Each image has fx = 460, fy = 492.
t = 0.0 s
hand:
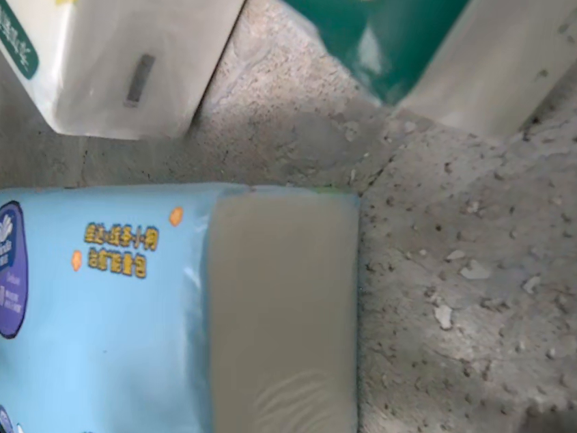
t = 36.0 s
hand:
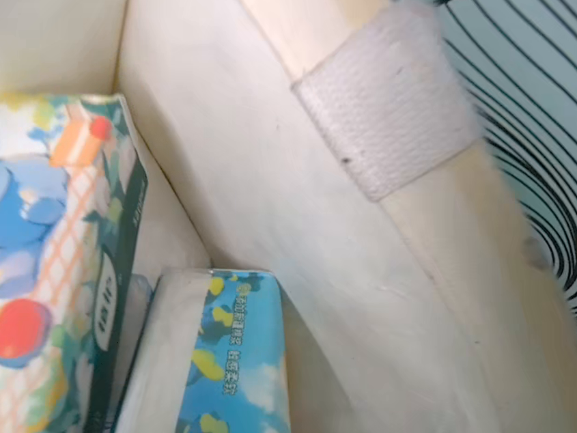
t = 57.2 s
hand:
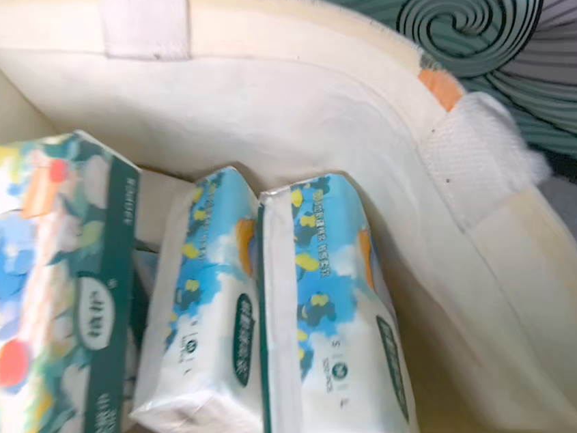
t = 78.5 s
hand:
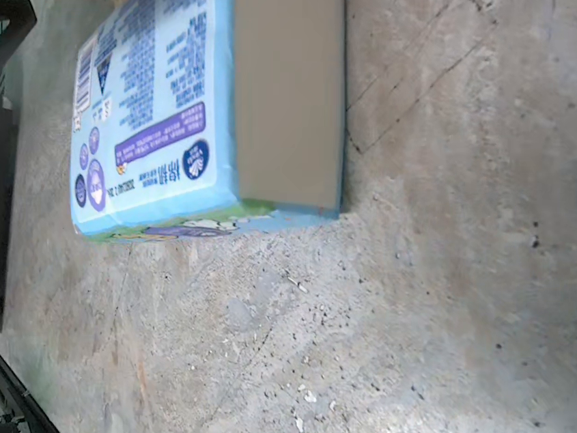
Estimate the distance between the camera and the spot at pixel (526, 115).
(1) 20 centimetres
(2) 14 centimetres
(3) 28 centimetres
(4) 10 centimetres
(2) 14 centimetres
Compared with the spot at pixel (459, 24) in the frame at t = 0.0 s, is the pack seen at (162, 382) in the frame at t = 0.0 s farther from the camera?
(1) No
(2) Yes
(2) Yes
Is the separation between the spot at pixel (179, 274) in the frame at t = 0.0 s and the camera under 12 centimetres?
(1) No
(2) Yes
(2) Yes
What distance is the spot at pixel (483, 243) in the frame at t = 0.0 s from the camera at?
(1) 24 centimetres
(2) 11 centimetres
(2) 11 centimetres
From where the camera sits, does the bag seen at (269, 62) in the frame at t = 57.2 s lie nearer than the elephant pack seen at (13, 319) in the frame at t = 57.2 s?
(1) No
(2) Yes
(1) No
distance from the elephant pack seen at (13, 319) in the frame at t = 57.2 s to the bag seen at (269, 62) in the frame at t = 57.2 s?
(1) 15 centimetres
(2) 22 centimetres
(1) 15 centimetres
